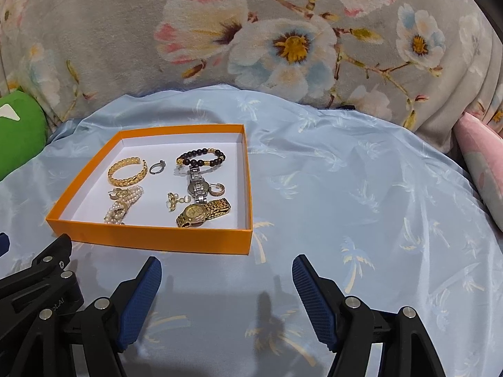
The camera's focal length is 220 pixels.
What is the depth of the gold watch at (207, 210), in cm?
20.8
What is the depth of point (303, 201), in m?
0.223
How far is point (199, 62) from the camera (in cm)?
35.0
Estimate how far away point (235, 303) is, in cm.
14.1
